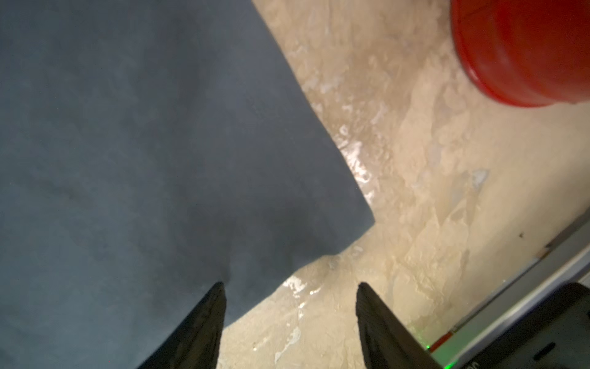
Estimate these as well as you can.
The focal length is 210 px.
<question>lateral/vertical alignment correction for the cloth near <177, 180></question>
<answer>Left by 2.0 inches, up by 1.8 inches.</answer>
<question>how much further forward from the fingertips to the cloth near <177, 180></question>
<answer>0.9 inches.</answer>
